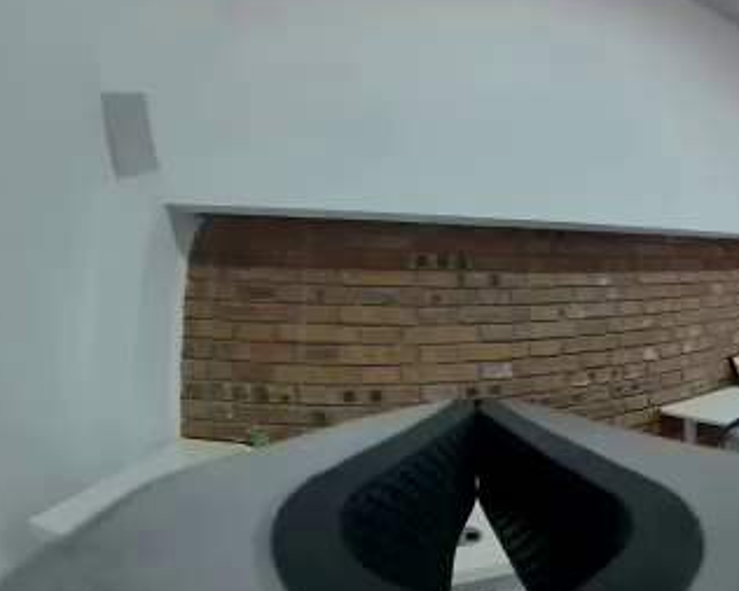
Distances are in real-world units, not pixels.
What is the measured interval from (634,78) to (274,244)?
1.585m

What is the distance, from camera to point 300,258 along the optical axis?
1118mm

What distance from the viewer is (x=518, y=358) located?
1.066m

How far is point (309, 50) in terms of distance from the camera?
102.7 cm

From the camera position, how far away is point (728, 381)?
3.326ft

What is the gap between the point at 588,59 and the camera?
102.7cm

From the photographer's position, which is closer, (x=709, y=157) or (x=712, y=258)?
(x=709, y=157)

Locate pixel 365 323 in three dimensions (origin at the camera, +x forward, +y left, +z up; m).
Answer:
(1.092, 0.012, -0.085)

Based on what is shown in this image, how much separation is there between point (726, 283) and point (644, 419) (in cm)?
77.8

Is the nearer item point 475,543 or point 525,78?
point 475,543

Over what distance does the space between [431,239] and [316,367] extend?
52.7cm

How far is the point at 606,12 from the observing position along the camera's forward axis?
106.6 cm

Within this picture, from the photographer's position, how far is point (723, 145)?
98.1 cm

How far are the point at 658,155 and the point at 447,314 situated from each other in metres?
1.040

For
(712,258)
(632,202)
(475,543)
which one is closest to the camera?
(475,543)

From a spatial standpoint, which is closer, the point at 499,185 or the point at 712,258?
the point at 499,185

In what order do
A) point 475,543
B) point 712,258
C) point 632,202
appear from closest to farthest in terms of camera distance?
1. point 475,543
2. point 632,202
3. point 712,258

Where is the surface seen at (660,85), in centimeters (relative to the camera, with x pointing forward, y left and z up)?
(101.7, -125.2, 91.8)

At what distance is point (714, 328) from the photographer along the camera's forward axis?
3.431 feet

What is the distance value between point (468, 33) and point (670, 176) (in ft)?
3.205

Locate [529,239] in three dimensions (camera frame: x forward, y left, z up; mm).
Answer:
(1111, -544, 184)

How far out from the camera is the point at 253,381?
1.078 meters

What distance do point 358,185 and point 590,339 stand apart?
925mm
